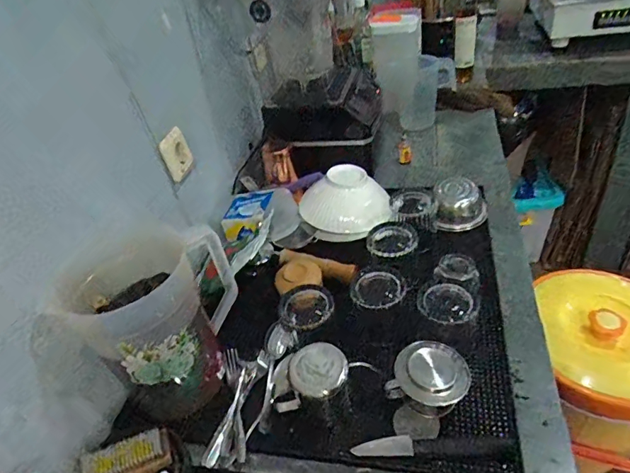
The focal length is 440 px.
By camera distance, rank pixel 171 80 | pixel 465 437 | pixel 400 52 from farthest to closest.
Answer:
1. pixel 400 52
2. pixel 171 80
3. pixel 465 437

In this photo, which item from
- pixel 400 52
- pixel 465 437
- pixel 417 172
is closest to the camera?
pixel 465 437

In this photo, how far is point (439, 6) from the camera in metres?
1.491

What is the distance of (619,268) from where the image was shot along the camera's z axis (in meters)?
2.059

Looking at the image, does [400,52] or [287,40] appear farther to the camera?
[400,52]

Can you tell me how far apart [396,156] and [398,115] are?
0.248 m

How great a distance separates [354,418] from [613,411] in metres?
0.475

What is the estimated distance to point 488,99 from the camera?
1237mm

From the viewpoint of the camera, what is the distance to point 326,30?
0.957 m

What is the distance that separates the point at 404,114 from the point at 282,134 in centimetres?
40.0

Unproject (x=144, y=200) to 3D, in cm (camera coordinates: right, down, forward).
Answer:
(-28.1, -6.0, 72.4)

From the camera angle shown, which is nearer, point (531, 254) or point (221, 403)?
point (221, 403)

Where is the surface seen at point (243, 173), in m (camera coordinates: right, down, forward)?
(-0.172, -0.150, 1.053)

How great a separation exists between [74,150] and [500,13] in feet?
4.922

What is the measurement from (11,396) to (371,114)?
0.794 meters

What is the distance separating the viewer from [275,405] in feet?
1.985

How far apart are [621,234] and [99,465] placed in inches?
90.31

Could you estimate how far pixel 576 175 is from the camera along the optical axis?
186.1 centimetres

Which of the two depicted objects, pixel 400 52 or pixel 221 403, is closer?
pixel 221 403

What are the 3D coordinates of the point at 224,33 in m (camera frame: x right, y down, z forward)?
(-0.187, -0.419, 0.909)

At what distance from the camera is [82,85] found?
627 millimetres

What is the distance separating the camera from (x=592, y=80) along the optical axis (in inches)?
58.08

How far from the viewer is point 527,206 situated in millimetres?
1911
